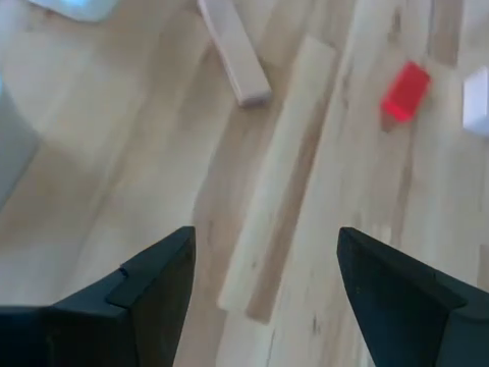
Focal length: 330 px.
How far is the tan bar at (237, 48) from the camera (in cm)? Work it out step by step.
Physical span ≈ 3.2 cm
Endpoints: (220, 56), (251, 43)
Span in the image = sqrt((251 - 220)^2 + (56 - 43)^2) = 34 px
Depth = focal length * physical span / span in the image = 330 * 3.2 / 34 = 31.1 cm
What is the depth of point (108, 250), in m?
0.25
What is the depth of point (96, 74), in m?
0.28
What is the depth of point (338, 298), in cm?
27.6
